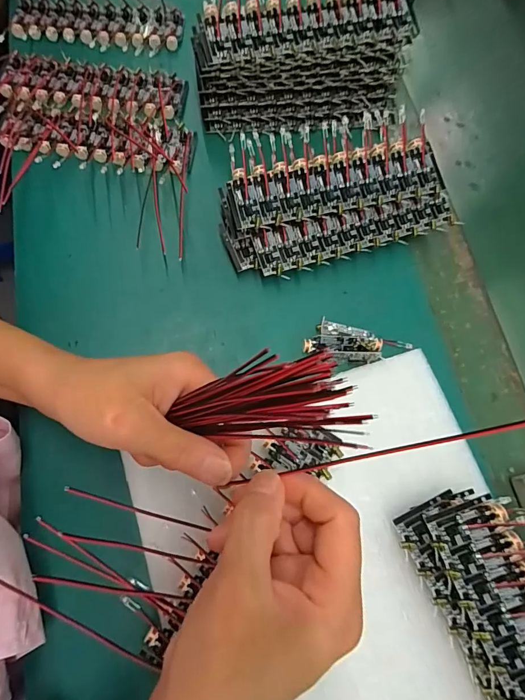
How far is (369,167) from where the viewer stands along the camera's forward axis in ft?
1.027

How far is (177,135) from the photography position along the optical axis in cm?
33.0

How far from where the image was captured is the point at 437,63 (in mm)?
487

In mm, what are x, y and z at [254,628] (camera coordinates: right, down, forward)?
(-5, 94, 134)

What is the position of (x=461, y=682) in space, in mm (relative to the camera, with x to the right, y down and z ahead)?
(106, 183, 233)

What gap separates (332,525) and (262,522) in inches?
1.07

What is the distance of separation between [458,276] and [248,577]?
281 millimetres

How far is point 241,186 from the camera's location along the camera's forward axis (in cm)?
29.2

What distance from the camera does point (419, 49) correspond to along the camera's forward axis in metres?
0.476

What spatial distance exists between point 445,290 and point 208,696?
296 millimetres

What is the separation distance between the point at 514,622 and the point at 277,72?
0.396 m

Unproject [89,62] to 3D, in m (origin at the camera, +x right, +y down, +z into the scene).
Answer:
(-0.159, -0.258, 0.338)

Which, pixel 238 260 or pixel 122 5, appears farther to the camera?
pixel 122 5

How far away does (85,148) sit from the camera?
31.2 centimetres

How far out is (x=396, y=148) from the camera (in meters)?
0.320

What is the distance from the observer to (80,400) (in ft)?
0.571

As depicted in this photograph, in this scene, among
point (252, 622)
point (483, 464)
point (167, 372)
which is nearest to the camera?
point (252, 622)

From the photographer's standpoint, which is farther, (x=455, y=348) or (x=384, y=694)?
(x=455, y=348)

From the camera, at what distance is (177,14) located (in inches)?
14.47

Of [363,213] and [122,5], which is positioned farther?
[122,5]

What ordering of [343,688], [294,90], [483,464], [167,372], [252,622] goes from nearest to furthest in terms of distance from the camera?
[252,622] < [167,372] < [343,688] < [483,464] < [294,90]

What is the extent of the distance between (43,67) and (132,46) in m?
0.082

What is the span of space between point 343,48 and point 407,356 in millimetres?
237
